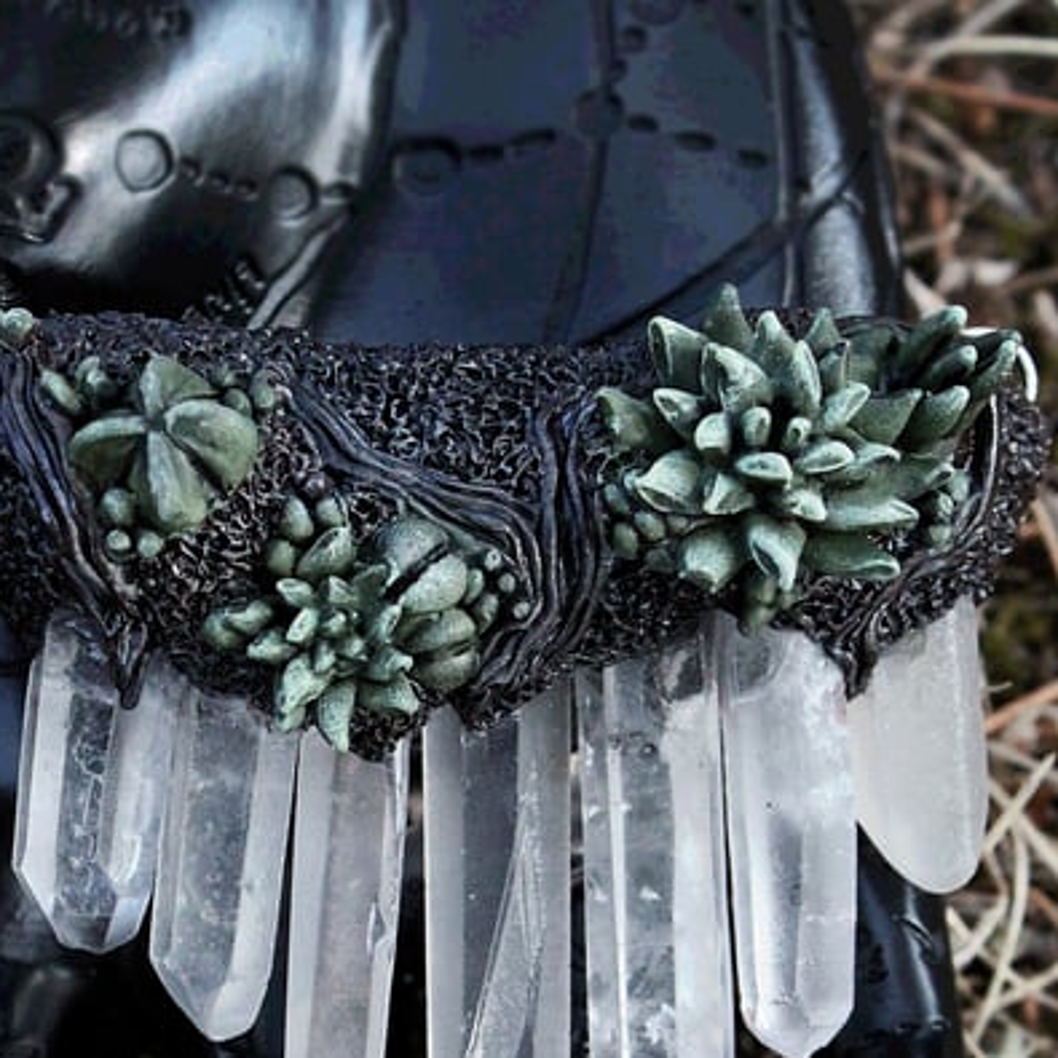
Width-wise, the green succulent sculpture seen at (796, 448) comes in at 0.037 m.
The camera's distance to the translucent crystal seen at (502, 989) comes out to 0.270 m.
